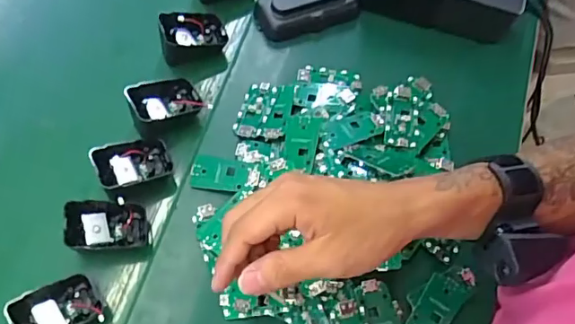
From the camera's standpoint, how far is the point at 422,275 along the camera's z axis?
0.450 m

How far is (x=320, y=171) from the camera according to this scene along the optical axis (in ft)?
1.528

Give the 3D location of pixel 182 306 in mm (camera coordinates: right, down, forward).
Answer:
(-89, 122, 411)

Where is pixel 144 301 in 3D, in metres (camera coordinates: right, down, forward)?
(-0.122, 0.118, 0.411)

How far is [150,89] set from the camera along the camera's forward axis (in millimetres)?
494

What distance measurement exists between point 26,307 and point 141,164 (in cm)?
16.0

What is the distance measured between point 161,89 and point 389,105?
0.724 feet

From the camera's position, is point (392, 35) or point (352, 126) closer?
point (352, 126)

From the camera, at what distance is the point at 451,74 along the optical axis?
0.576m

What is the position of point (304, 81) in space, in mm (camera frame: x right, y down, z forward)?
(15, -80, 530)

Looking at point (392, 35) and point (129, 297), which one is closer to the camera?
point (129, 297)

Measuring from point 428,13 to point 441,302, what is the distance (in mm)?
310

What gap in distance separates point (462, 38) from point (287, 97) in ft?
0.708

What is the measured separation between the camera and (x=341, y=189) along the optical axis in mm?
317

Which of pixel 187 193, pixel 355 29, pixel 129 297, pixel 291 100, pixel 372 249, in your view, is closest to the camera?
pixel 372 249

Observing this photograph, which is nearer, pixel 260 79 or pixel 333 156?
pixel 333 156

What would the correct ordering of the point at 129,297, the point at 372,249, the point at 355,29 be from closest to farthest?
the point at 372,249 < the point at 129,297 < the point at 355,29

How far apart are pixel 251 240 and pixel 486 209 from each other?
0.164 metres

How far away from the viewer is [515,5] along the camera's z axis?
1.815 feet

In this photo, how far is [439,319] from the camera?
0.430 metres

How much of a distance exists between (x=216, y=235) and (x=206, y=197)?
1.66 inches

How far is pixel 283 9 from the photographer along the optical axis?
0.543m

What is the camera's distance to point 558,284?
330mm
